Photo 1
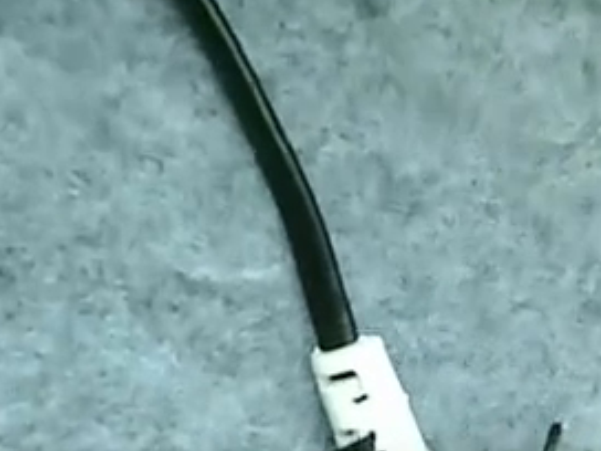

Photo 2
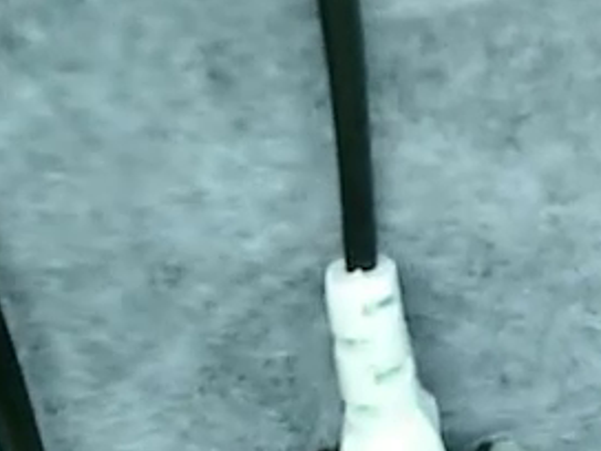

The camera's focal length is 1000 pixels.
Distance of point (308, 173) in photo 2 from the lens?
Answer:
11.9cm
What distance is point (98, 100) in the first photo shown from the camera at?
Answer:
13.4cm
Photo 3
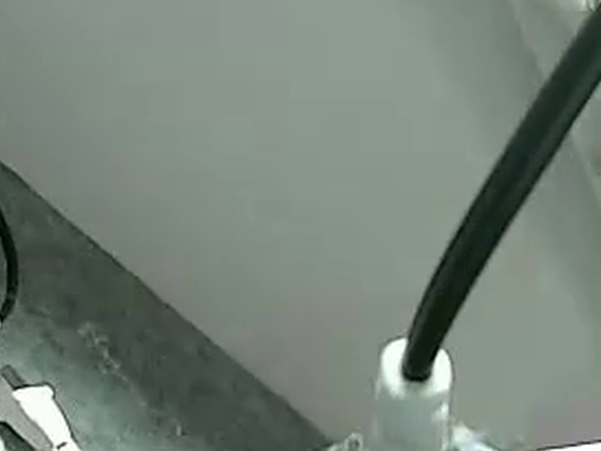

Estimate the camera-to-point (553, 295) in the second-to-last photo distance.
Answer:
12.5cm
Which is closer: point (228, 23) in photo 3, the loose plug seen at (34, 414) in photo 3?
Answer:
the loose plug seen at (34, 414) in photo 3
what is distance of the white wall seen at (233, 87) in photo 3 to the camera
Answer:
48.7cm
